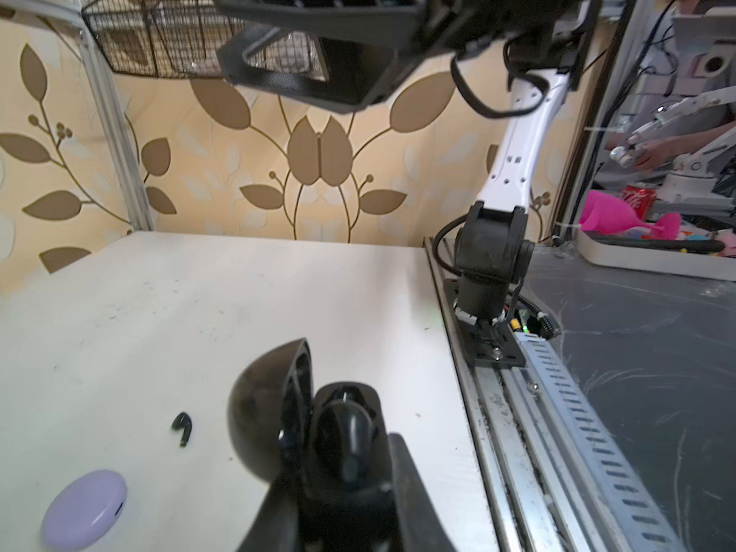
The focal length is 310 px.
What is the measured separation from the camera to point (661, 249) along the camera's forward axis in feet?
2.026

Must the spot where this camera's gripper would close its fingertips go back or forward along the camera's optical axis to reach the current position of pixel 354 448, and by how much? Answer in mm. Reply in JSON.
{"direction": "back", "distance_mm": 24}

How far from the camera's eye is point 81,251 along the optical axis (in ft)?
2.026

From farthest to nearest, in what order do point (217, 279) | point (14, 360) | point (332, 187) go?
point (332, 187)
point (217, 279)
point (14, 360)

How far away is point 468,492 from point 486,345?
0.179m

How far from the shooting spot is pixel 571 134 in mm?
650

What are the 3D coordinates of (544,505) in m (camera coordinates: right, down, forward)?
(0.140, 0.171, 0.256)

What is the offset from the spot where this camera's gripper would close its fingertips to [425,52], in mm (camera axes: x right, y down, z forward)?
(35, -151, 57)

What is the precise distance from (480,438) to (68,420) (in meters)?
0.407

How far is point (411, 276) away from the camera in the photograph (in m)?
0.579

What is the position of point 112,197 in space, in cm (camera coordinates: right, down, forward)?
(-60.8, -17.5, 68.9)

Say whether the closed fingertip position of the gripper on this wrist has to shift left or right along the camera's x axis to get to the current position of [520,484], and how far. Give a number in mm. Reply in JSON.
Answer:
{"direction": "right", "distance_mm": 135}

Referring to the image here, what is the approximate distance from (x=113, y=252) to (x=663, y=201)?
4.917ft

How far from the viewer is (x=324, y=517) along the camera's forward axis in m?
0.064

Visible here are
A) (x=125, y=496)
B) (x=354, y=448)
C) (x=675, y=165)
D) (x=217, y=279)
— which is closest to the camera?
(x=354, y=448)

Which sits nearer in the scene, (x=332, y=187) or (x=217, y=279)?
(x=217, y=279)

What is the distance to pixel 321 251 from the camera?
0.654 metres

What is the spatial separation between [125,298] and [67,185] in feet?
1.042

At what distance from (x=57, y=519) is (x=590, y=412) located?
46.9 centimetres

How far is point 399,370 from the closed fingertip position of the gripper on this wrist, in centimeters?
28.9

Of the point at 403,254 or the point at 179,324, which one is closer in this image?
the point at 179,324

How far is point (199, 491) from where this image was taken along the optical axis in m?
0.244

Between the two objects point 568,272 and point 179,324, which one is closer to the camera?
point 179,324

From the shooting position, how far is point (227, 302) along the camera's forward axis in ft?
1.563

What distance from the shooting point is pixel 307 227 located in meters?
0.768

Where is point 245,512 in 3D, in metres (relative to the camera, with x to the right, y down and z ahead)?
(-0.096, 0.173, 0.235)

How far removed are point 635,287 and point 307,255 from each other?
0.600m
